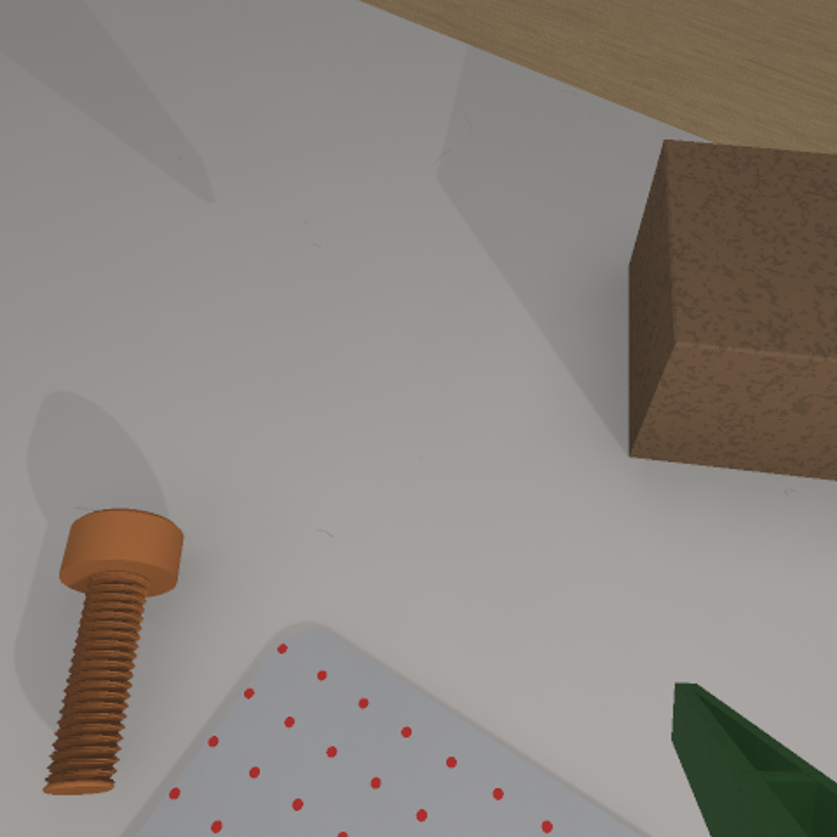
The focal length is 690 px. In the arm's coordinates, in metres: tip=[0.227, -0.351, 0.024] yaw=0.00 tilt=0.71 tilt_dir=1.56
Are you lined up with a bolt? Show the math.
Bolt: pixel (107, 637)
Spot straight below the gripper: (377, 783)
Gap right in the image ≈ -0.072 m
Gap up in the image ≈ 0.032 m
Image right, in the arm's axes = (cos(yaw), sin(yaw)) = (cos(0.00), sin(0.00)) = (1.000, 0.000)
Image up, in the arm's axes = (-sin(yaw), cos(yaw)) = (0.000, 1.000)
Move = gap right · image right + gap up · image up = -0.072 · (1.000, 0.000) + 0.032 · (0.000, 1.000) = (-0.072, 0.032) m
Goal = tip + move = (0.227, -0.351) + (-0.072, 0.032) = (0.155, -0.319) m
Length of the move = √((-0.072)² + 0.032²) = 0.079 m
Lined up (within 0.02 m)? 0.079 ≥ 0.02, so no
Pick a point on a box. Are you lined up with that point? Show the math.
Box: pixel (811, 316)
Spot straight below the gripper: (377, 783)
Gap right in the image ≈ 0.118 m
Gap up in the image ≈ 0.113 m
Image right, in the arm's axes = (cos(yaw), sin(yaw)) = (cos(0.00), sin(0.00)) = (1.000, 0.000)
Image up, in the arm's axes = (-sin(yaw), cos(yaw)) = (0.000, 1.000)
Move = gap right · image right + gap up · image up = 0.118 · (1.000, 0.000) + 0.113 · (0.000, 1.000) = (0.118, 0.113) m
Goal = tip + move = (0.227, -0.351) + (0.118, 0.113) = (0.345, -0.238) m
Length of the move = √(0.118² + 0.113²) = 0.163 m
Lined up (within 0.02 m)? 0.163 ≥ 0.02, so no
